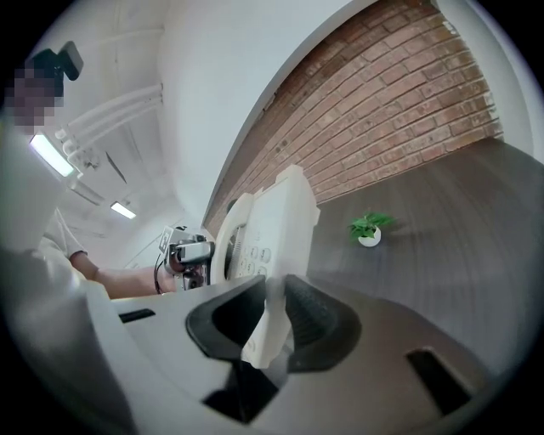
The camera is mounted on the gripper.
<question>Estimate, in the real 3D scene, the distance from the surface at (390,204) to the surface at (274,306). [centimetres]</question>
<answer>Roughly 49 cm.</answer>
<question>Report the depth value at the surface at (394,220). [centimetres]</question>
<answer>Roughly 30 cm.</answer>
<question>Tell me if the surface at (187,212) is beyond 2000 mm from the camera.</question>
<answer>Yes.</answer>
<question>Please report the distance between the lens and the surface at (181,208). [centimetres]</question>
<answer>Roughly 375 cm.</answer>
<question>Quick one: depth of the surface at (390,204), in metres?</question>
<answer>Roughly 0.36 m.</answer>
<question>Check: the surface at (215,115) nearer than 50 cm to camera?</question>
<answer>No.</answer>
